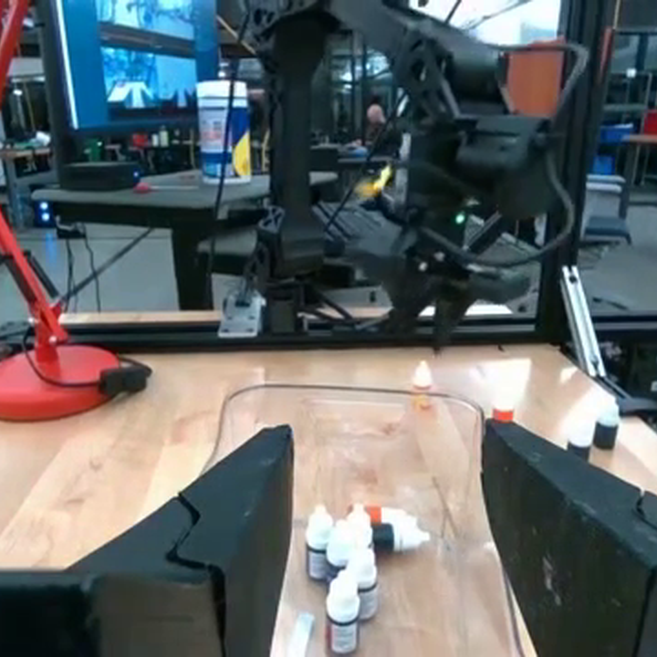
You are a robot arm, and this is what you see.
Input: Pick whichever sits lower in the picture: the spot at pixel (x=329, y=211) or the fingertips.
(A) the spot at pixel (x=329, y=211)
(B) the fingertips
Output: (B) the fingertips
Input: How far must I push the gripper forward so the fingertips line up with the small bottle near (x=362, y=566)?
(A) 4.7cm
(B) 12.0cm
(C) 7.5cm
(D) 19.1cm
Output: (D) 19.1cm
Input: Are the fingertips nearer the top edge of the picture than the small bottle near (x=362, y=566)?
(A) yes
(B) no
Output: (A) yes
